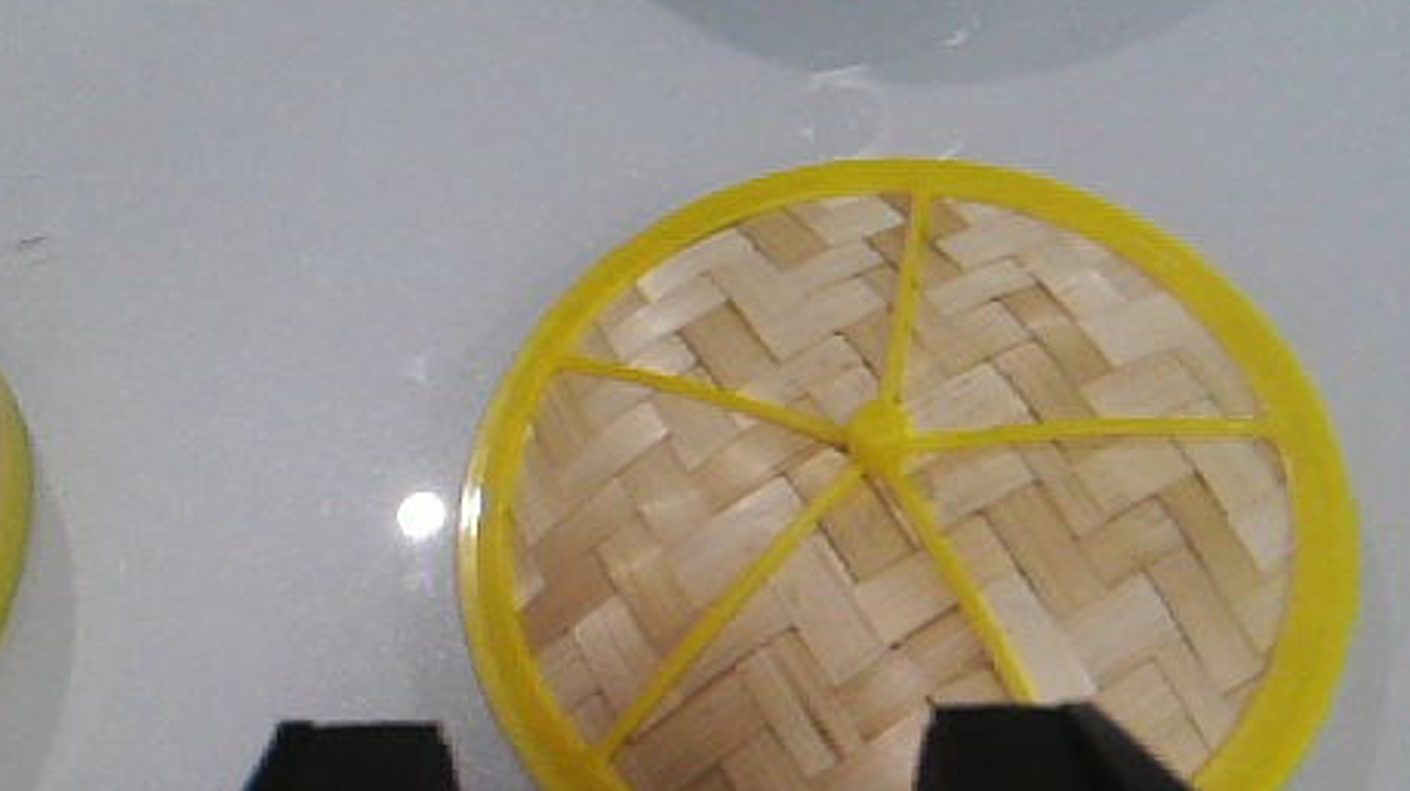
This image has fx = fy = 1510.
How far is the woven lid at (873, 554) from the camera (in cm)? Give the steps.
True size ≈ 22.1 cm
Endpoints: (496, 721), (1299, 367)
Apparent size = √((1299 - 496)² + (721 - 367)²) = 878 px
Distance = focal length × true size / apparent size = 1510 × 22.1 / 878 = 38.0 cm
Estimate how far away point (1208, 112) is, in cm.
46.0
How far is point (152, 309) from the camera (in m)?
0.48
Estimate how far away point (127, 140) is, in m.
0.52
